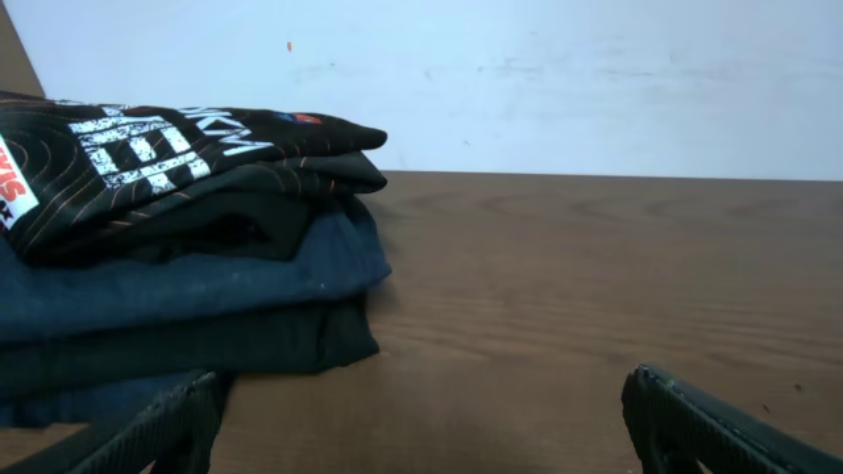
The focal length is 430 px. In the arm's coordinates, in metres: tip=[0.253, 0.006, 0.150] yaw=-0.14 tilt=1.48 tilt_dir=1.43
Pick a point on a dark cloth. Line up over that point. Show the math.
Dark cloth: pixel (95, 158)
Spot straight below the gripper: below the picture
Offset right in the picture ≈ -0.190 m
Offset up in the picture ≈ 0.169 m
Picture right, in the arm's axes = (cos(yaw), sin(yaw)) = (cos(-0.14), sin(-0.14)) = (0.990, -0.140)
Picture up, in the arm's axes = (-sin(yaw), cos(yaw)) = (0.140, 0.990)
Move = offset right * picture right + offset up * picture up = -0.190 * (0.990, -0.140) + 0.169 * (0.140, 0.990) = (-0.164, 0.194) m
New position = tip + move = (0.253, 0.006) + (-0.164, 0.194) = (0.089, 0.200) m
Length of the move = sqrt((-0.164)^2 + 0.194^2) = 0.254 m
Lined up to begin with (within 0.02 m)? 0.254 >= 0.02, so no
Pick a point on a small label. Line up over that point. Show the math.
Small label: pixel (19, 202)
Spot straight below the gripper: below the picture
Offset right in the picture ≈ -0.212 m
Offset up in the picture ≈ 0.135 m
Picture right, in the arm's axes = (cos(yaw), sin(yaw)) = (cos(-0.14), sin(-0.14)) = (0.990, -0.140)
Picture up, in the arm's axes = (-sin(yaw), cos(yaw)) = (0.140, 0.990)
Move = offset right * picture right + offset up * picture up = -0.212 * (0.990, -0.140) + 0.135 * (0.140, 0.990) = (-0.191, 0.163) m
New position = tip + move = (0.253, 0.006) + (-0.191, 0.163) = (0.062, 0.169) m
Length of the move = sqrt((-0.191)^2 + 0.163^2) = 0.251 m
Lined up to begin with (within 0.02 m)? 0.251 >= 0.02, so no
